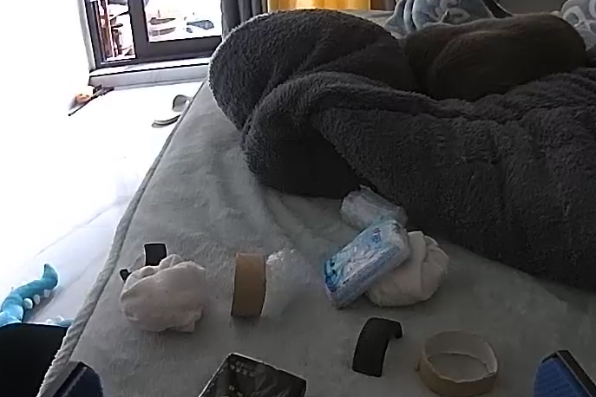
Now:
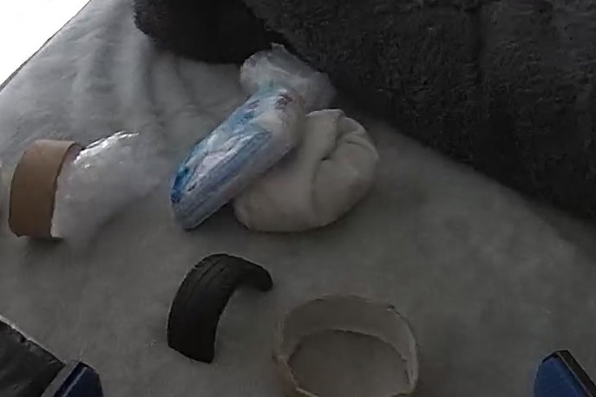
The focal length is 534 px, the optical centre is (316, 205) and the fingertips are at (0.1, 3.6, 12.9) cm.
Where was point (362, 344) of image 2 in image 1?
[460, 358]
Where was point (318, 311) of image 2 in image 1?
[438, 341]
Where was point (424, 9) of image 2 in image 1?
[466, 163]
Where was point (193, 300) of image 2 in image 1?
[371, 340]
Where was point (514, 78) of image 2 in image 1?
[524, 205]
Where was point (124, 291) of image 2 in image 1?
[315, 343]
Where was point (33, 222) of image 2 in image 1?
[250, 305]
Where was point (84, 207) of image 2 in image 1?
[280, 295]
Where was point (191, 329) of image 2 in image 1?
[372, 357]
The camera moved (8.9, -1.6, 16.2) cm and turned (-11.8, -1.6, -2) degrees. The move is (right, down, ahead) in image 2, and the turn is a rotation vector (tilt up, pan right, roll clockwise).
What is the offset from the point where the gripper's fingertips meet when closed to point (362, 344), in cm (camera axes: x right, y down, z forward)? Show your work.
In image 1: (460, 358)
Lens distortion: too large to triangulate
Depth by eye ≈ 19.8 cm
Right of the camera = (x - centre x) · depth / focal length = (362 - 316) · 19.8 / 534 = 1.7 cm
Down from the camera = (y - centre y) · depth / focal length = (344 - 205) · 19.8 / 534 = 5.2 cm
From the fingertips = (right, down, depth) - fingertips = (1.7, 5.2, 19.8) - (0.1, 3.6, 12.9) = (1.6, 1.6, 6.9) cm
Between the fingers? no
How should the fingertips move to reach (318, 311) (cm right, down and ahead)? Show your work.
In image 1: (438, 341)
Lens distortion: small
Corrected for the turn = (438, 341) rotated by (11.8, 1.6, 2) degrees = (447, 233)
Shift in x = 447 - 318 = 129 px
Pixels from centre = 447 - 316 = 131 px
Depth = (focal length · move right - pixels from centre · move ahead) / shift = (534 · 8.9 - 131 · 16.2) / 129 = (4752.6 - 2122.2) / 129 = 2630.4 / 129 = 20.4 cm
Right of the camera = (x - centre x) · depth / focal length = (318 - 316) · 20.4 / 534 = 0.1 cm
Down from the camera = (y - centre y) · depth / focal length = (311 - 205) · 20.4 / 534 = 4.0 cm
From the fingertips = (right, down, depth) - fingertips = (0.1, 4.0, 20.4) - (0.1, 3.6, 12.9) = (0.0, 0.4, 7.5) cm
Between the fingers? no
